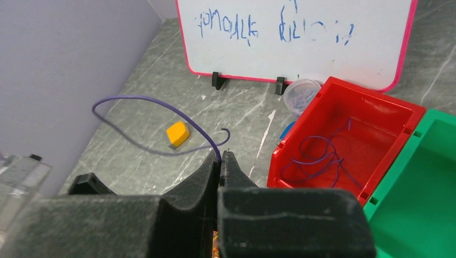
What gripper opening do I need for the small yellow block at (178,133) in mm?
46 mm
